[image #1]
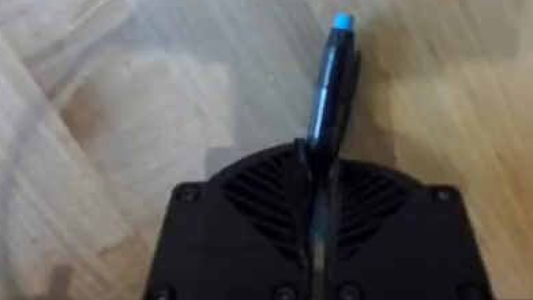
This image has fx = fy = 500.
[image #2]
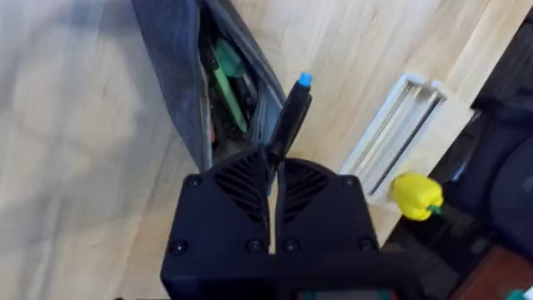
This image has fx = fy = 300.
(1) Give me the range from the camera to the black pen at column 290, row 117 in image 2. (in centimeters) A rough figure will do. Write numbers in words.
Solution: Seventeen centimetres
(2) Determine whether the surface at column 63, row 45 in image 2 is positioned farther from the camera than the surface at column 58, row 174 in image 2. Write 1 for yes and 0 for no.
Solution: 0
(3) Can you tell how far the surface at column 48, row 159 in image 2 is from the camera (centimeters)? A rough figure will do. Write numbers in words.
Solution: Thirty-two centimetres
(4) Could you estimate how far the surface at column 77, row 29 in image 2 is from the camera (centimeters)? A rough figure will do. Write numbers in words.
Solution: Twenty-nine centimetres
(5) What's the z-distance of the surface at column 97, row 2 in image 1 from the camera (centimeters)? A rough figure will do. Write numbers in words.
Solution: Nineteen centimetres
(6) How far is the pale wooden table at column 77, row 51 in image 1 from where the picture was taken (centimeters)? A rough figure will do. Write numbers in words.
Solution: Twenty centimetres
